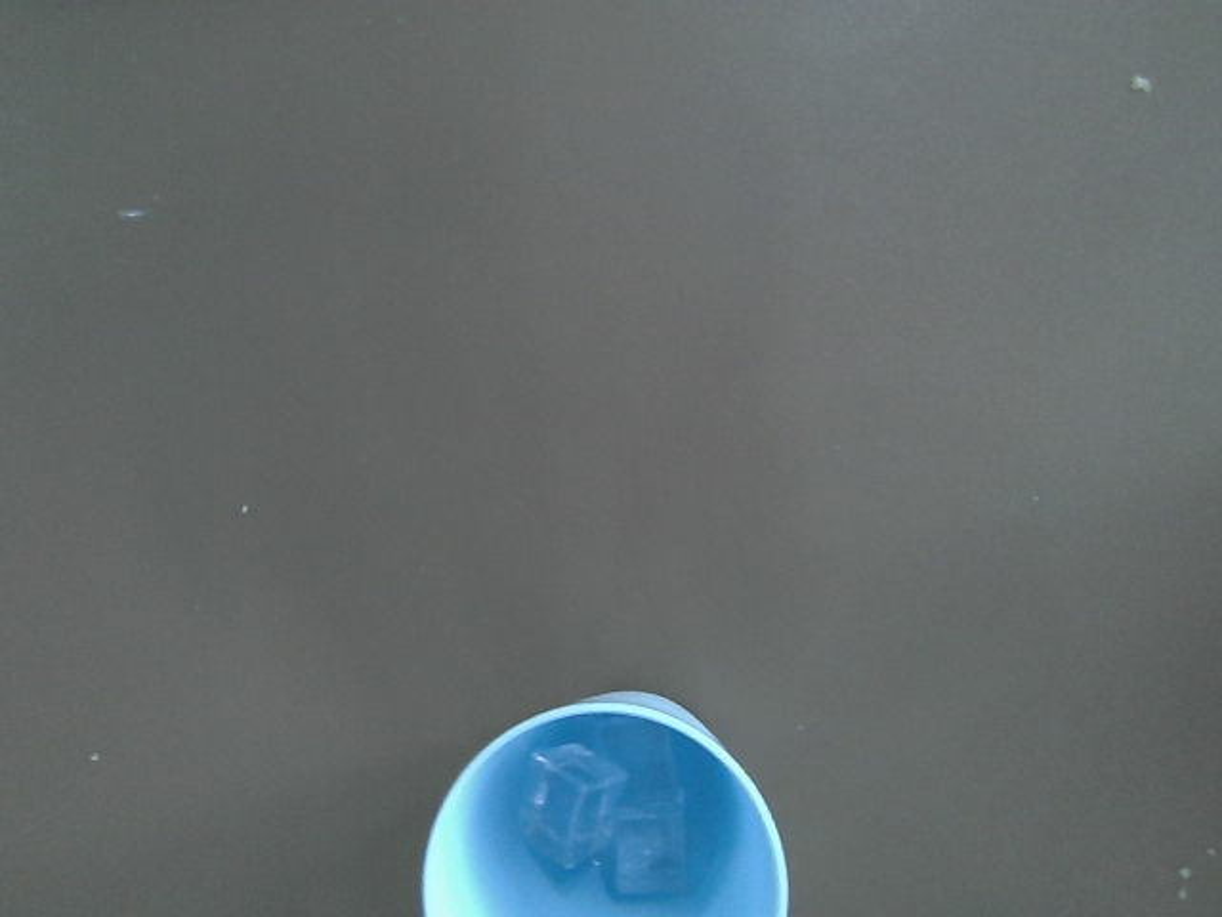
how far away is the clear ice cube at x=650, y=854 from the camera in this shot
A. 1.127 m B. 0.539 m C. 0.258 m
C.
